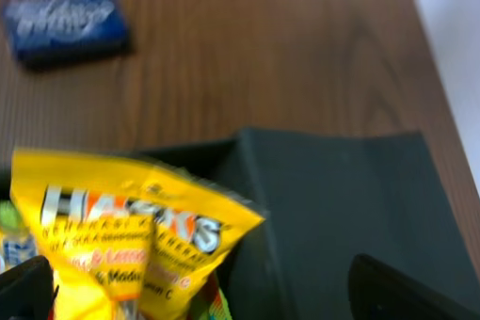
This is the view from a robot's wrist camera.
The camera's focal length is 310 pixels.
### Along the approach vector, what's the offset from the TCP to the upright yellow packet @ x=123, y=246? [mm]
44

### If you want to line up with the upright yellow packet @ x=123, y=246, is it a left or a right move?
left

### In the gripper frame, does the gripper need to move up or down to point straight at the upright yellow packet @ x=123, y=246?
down

